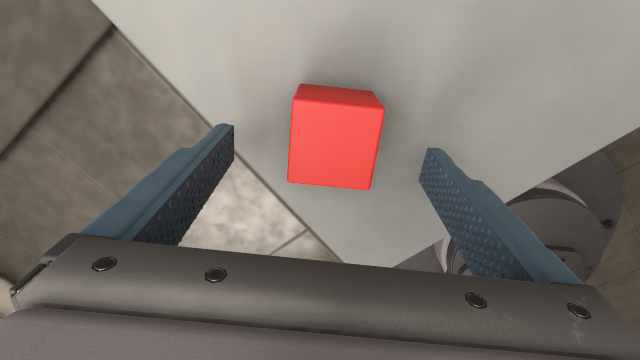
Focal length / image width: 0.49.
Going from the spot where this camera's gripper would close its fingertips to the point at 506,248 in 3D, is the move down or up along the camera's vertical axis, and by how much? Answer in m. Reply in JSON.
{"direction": "down", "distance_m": 0.041}

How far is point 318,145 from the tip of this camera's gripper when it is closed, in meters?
0.028

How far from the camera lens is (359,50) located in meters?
0.205

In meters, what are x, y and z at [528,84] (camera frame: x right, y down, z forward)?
(0.137, -0.063, 0.212)

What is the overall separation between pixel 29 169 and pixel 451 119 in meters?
0.880

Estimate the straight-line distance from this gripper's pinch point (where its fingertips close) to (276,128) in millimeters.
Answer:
46

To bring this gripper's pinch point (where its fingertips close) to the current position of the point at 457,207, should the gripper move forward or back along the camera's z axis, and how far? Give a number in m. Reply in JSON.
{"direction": "back", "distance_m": 0.053}

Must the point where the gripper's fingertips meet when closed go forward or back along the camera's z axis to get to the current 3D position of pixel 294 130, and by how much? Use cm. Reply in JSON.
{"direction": "back", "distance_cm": 3.1}

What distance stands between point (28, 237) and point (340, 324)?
3.383ft

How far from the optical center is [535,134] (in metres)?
0.227

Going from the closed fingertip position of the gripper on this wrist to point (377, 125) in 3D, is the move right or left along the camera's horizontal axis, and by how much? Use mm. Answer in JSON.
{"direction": "right", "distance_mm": 25}

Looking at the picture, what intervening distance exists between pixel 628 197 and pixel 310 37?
87.0 cm

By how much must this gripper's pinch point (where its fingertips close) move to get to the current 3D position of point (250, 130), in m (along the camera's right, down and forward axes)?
(-0.055, -0.018, 0.022)

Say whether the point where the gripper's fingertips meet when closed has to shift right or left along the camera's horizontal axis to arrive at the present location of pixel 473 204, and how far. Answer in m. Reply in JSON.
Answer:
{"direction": "right", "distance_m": 0.061}

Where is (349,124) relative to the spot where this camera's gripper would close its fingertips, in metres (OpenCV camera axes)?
(0.010, -0.013, -0.033)

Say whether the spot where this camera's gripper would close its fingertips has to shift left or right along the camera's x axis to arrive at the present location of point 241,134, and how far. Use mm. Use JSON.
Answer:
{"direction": "left", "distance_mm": 62}

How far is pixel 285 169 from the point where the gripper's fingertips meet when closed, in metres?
0.048

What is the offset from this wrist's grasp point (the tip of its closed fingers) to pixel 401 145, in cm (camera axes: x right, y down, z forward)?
(5.2, -0.8, 2.5)

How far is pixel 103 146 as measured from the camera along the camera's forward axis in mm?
686

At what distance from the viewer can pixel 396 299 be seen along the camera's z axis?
0.071 metres
